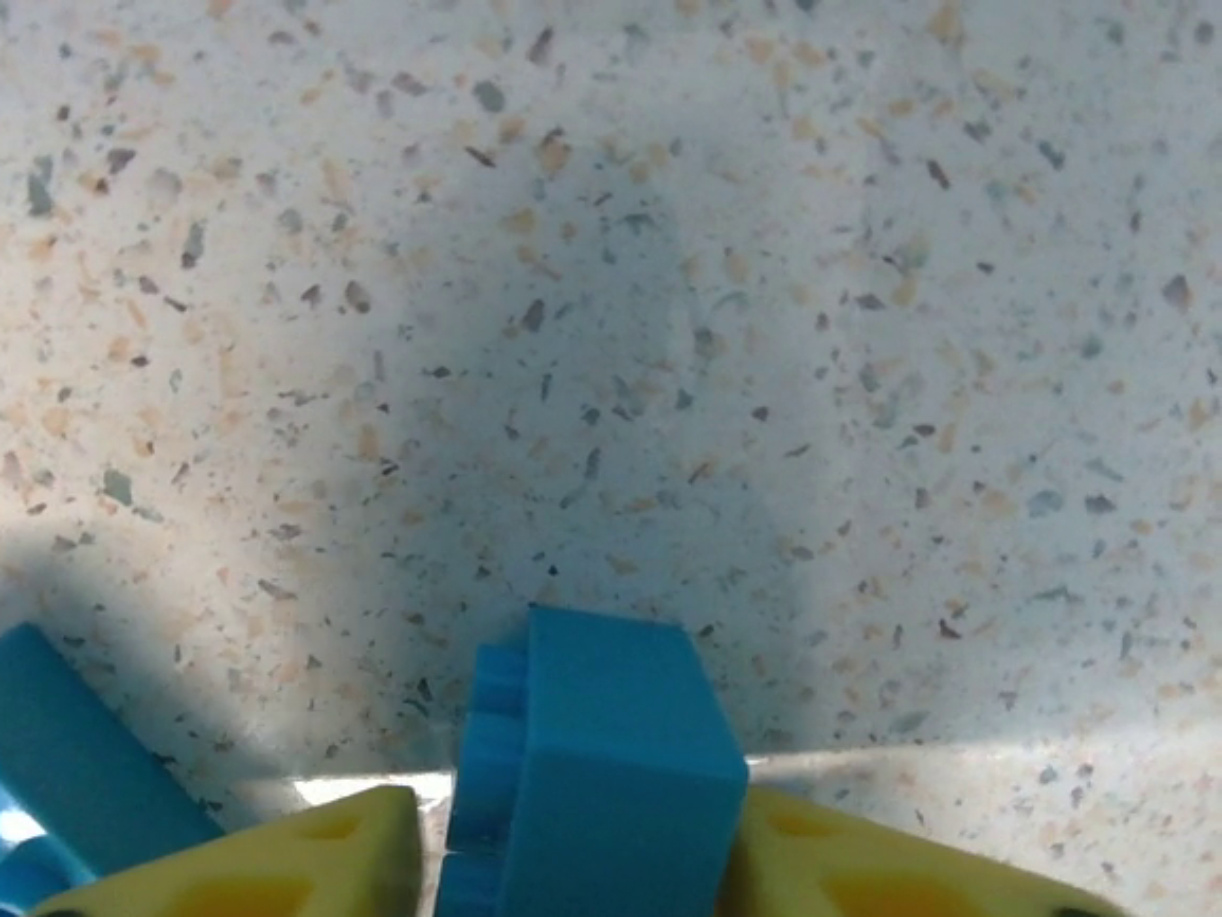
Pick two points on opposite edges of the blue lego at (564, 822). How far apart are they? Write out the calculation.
Real size ≈ 2.5 cm
Edges: (454, 807), (730, 846)
Size in pixels = √((730 − 454)² + (846 − 807)²) = 279 px
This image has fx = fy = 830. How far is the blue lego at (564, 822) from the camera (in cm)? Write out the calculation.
Distance = focal length × real size / size in pixels = 830 × 2.5 / 279 = 7.4 cm
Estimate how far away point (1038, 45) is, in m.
0.084
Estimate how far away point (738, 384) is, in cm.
9.2
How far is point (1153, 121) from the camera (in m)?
0.086
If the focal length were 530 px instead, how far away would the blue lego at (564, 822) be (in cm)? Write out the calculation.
Distance = focal length × real size / size in pixels = 530 × 2.5 / 279 = 4.7 cm
